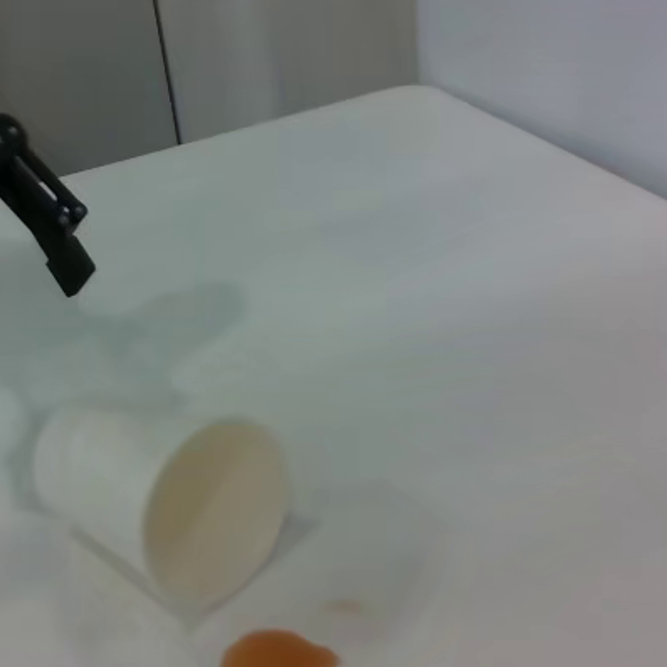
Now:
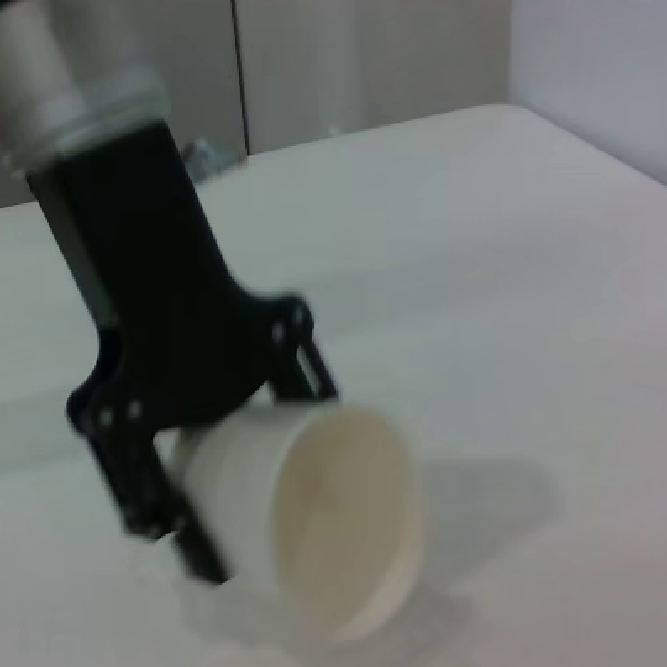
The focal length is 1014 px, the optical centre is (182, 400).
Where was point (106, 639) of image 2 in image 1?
[73, 579]
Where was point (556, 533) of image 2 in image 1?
[471, 459]
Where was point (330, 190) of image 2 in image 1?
[256, 172]
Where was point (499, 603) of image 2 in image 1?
[423, 521]
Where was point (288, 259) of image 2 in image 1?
[220, 237]
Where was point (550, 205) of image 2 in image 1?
[459, 174]
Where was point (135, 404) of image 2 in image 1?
moved
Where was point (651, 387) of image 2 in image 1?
[552, 328]
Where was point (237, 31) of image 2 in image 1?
[161, 30]
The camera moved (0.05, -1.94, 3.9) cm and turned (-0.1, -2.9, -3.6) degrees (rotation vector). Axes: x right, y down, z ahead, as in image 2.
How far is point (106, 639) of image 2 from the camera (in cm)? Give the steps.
In image 1: (73, 579)
Lens distortion: small
With the camera's turn undone = (73, 579) rotated by (0.1, 2.9, 3.6) degrees = (114, 571)
Shift in y = 571 - 639 = -68 px
Pixels from centre = 571 - 400 = 171 px
Depth = (focal length * move down - pixels from centre * move ahead) / shift = (1014 * (-1.94) - 171 * 3.9) / (-68) = (-1967.16 - 666.9) / (-68) = -2634.06 / (-68) = 38.7 cm
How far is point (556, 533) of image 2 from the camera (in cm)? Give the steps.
In image 1: (471, 459)
Lens distortion: small
With the camera's turn undone = (471, 459) rotated by (0.1, 2.9, 3.6) degrees = (523, 478)
Shift in y = 478 - 533 = -55 px
Pixels from centre = 478 - 400 = 78 px
Depth = (focal length * move down - pixels from centre * move ahead) / shift = (1014 * (-1.94) - 78 * 3.9) / (-55) = (-1967.16 - 304.2) / (-55) = -2271.36 / (-55) = 41.3 cm
